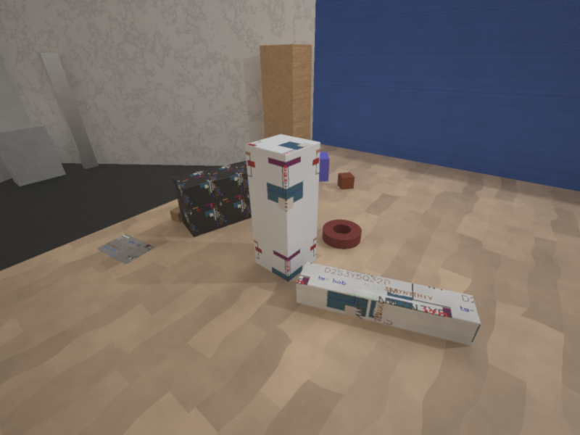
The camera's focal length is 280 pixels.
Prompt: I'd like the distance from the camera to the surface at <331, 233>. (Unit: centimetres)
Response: 49.3 centimeters

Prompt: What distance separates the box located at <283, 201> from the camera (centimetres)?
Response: 35.3 centimeters

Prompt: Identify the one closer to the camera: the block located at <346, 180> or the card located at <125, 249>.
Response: the card

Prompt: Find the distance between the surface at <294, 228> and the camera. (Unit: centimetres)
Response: 38.2 centimeters

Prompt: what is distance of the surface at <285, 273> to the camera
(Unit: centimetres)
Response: 41.2 centimeters

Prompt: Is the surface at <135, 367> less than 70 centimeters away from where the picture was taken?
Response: yes

